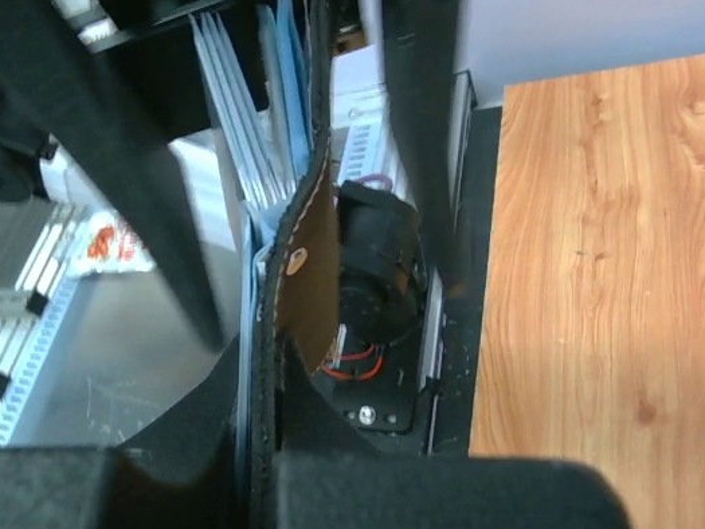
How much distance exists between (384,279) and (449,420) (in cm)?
14.8

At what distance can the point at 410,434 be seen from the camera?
0.454 metres

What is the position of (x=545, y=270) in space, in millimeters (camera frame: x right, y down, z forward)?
(157, 5, 495)

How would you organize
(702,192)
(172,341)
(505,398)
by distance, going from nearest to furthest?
(505,398)
(702,192)
(172,341)

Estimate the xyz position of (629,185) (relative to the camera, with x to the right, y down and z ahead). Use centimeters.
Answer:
(23.0, -6.6, 51.1)

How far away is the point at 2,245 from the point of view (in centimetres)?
230.8

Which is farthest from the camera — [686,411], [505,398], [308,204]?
[505,398]

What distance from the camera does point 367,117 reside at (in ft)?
2.214

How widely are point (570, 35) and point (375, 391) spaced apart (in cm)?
40.3

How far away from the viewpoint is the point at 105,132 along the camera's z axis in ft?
0.443

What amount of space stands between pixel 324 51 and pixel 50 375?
0.630 meters

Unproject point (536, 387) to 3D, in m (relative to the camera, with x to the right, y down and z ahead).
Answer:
(0.135, 0.092, 0.445)

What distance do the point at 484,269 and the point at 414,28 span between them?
1.336ft

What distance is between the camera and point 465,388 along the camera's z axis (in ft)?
1.561

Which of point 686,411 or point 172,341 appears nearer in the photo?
point 686,411

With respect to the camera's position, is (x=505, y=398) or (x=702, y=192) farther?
(x=702, y=192)

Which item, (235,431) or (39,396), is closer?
(235,431)

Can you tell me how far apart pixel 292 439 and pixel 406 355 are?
1.346 feet

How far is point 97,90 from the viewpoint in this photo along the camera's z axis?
13.2 cm

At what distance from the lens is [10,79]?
0.402 ft

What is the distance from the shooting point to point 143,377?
578 mm

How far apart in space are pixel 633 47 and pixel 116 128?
59.3 cm

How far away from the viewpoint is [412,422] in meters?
0.456
